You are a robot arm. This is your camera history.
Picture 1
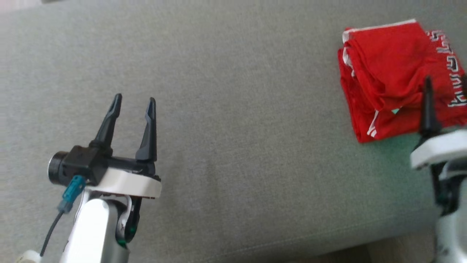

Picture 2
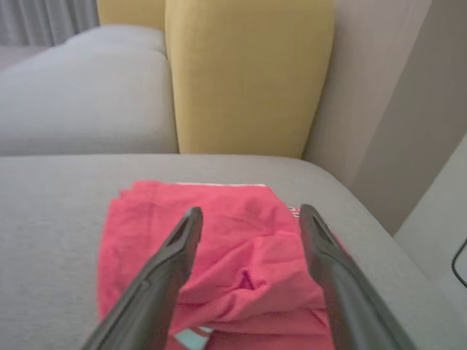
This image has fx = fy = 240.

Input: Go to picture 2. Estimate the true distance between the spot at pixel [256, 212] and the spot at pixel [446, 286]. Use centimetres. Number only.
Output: 58.9
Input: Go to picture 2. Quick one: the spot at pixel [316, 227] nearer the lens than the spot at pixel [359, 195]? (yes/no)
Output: Yes.
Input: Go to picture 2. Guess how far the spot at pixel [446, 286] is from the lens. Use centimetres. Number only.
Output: 49.0
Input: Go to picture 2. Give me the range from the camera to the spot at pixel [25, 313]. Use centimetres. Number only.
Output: 17.8
